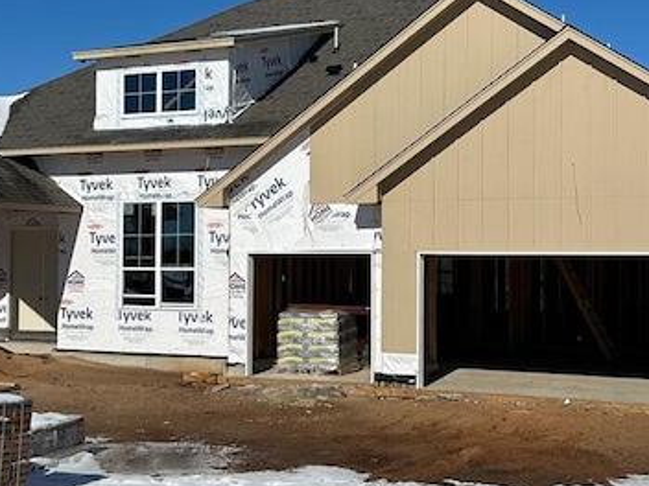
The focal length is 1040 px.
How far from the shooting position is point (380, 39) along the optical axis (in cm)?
2161

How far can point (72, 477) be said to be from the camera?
10815mm

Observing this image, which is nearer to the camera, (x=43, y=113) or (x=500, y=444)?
(x=500, y=444)

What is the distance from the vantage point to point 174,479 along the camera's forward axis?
10.7m

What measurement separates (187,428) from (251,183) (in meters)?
5.73

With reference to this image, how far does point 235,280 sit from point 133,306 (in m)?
2.94

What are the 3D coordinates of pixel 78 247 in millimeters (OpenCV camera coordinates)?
(-5096, 94, 21530)

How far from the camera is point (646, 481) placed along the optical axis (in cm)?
1095

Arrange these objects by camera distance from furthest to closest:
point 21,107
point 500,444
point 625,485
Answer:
1. point 21,107
2. point 500,444
3. point 625,485

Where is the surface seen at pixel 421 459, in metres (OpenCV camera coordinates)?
(1.12, 2.51, 12.10)

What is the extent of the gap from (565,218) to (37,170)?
38.5 feet

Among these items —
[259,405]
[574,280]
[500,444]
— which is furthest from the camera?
[574,280]

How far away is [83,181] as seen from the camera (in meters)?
21.6

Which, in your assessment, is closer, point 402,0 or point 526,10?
point 526,10

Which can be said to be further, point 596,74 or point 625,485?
point 596,74

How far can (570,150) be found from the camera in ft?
51.0

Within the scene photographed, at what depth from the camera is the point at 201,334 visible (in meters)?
20.1

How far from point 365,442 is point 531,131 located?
5.63 meters

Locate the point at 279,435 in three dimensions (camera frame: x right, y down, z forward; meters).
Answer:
(-0.60, 2.55, 13.78)

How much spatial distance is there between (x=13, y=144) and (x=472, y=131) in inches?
416

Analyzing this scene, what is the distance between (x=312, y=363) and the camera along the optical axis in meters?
18.3

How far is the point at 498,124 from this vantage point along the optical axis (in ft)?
52.8

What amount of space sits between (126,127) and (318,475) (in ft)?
39.3
